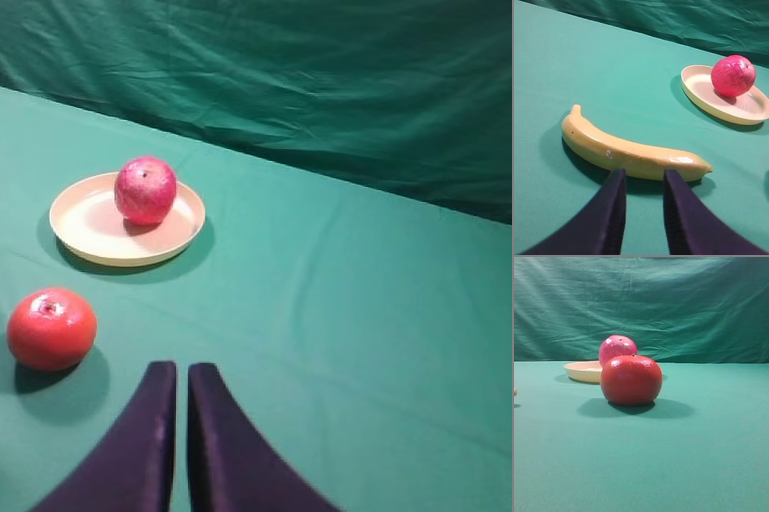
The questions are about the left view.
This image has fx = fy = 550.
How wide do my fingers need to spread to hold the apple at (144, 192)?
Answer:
approx. 7.2 centimeters
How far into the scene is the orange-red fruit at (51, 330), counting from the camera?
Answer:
approx. 45.1 centimeters
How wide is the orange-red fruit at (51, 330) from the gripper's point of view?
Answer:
approx. 7.4 centimeters
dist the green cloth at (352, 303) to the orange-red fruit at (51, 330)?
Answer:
approx. 31.0 centimeters
